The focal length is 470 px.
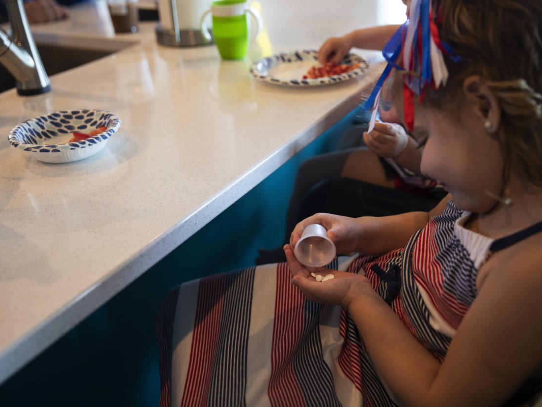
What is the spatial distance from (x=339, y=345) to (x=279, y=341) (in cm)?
10

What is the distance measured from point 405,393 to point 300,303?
241 millimetres

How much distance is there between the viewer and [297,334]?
0.76 m

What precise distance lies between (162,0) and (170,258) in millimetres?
854

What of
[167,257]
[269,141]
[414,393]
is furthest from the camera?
[167,257]

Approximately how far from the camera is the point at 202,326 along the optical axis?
0.81 meters

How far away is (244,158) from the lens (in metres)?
0.82

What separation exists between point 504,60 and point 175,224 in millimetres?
449

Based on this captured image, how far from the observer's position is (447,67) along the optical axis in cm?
55

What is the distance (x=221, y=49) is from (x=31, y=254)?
93 cm

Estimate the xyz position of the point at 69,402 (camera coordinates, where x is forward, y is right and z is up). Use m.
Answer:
(0.98, -0.43, -0.42)

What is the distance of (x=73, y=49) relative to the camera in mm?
1709

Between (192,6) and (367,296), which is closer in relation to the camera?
(367,296)

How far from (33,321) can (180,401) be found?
30cm

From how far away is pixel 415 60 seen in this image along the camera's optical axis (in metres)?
0.56

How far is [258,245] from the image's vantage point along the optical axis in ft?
5.22

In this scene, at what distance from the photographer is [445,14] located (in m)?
0.54

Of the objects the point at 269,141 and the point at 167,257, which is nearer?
the point at 269,141

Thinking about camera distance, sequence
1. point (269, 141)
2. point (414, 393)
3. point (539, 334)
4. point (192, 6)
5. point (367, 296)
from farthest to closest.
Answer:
point (192, 6) → point (269, 141) → point (367, 296) → point (414, 393) → point (539, 334)

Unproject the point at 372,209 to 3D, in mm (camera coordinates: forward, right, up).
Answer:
(1133, 246, -15)

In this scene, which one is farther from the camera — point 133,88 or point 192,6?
point 192,6

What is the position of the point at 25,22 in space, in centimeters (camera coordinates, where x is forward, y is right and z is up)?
(113, -60, 44)

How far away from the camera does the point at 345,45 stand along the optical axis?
4.18ft
